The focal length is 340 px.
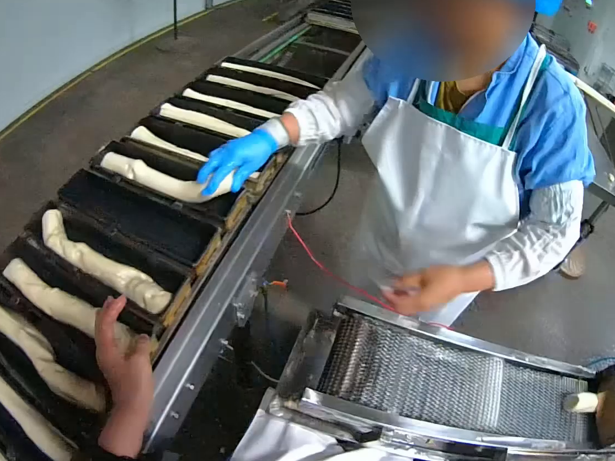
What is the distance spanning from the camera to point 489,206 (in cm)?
51.8

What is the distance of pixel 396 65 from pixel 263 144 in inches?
12.08

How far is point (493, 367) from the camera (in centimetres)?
58.5

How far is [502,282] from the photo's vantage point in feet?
1.571

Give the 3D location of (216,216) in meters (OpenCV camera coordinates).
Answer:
(-0.166, -0.024, 0.608)

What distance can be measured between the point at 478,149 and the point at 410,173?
0.133 m

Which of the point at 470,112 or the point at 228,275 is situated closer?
the point at 470,112

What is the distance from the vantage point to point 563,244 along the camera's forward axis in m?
0.454

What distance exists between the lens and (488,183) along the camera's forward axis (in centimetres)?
49.8

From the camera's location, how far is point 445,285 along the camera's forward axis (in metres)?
0.494

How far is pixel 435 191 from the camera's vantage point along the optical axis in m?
0.556

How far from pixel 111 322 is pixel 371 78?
586 mm

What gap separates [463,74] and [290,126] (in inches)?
13.77

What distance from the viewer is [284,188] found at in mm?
751

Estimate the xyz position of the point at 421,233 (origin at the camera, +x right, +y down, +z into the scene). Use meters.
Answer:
(0.218, 0.009, 0.626)

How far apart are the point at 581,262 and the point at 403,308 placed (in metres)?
2.230

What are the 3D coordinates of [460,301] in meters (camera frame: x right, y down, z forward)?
(0.424, 0.203, 0.862)

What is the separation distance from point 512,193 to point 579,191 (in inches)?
5.05

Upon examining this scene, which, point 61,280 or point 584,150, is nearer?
point 584,150

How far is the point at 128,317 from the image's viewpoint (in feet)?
1.538
